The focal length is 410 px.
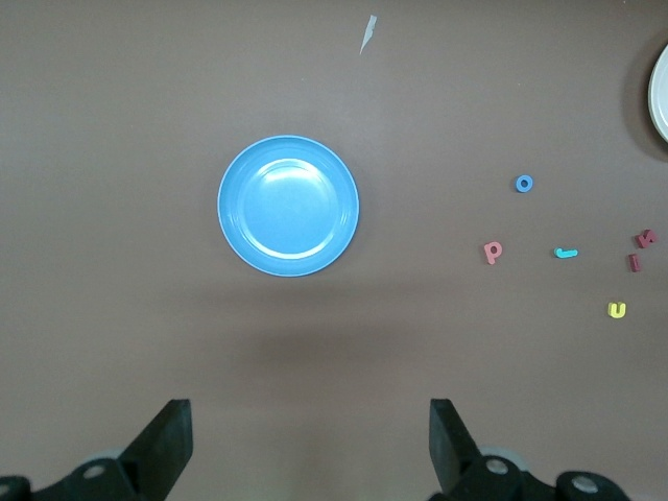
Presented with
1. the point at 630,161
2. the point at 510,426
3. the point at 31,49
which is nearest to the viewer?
the point at 31,49

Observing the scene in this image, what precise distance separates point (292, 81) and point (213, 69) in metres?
0.111

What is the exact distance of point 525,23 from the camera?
0.568 metres

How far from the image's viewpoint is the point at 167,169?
579mm

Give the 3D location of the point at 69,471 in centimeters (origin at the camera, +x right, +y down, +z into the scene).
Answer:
(-42.5, 34.3, 63.6)

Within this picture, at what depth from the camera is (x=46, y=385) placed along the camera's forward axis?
2.025 feet

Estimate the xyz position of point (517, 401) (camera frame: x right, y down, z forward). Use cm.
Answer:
(29.0, 23.6, 64.8)

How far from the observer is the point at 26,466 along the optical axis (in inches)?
24.95

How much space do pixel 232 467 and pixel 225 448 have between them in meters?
0.034

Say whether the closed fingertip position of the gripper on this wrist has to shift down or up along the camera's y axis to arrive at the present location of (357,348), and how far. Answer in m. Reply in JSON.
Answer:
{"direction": "down", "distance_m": 0.082}

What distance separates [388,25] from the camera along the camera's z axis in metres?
0.562

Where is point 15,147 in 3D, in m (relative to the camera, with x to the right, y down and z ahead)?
(-0.455, -0.152, 0.567)

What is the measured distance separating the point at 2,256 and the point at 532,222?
2.584 feet

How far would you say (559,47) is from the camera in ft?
1.882

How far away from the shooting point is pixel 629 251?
620 mm

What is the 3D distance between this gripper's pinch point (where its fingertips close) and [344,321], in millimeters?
457

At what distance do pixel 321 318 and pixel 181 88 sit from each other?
388 mm

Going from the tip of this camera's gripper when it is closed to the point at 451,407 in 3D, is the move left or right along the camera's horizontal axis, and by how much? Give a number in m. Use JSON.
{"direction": "right", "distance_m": 0.050}

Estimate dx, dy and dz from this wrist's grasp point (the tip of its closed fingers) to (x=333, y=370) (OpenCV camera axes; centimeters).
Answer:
(0.4, 11.7, 46.5)

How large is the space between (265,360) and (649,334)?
61.1 cm

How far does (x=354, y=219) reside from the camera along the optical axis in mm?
574

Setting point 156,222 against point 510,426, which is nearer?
point 156,222

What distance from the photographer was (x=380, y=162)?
1.929 feet

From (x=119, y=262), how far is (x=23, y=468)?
369 millimetres

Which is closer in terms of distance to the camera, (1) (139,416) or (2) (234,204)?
(2) (234,204)

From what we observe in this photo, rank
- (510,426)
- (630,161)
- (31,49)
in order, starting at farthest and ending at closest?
(510,426) > (630,161) > (31,49)

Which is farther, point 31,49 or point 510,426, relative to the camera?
point 510,426
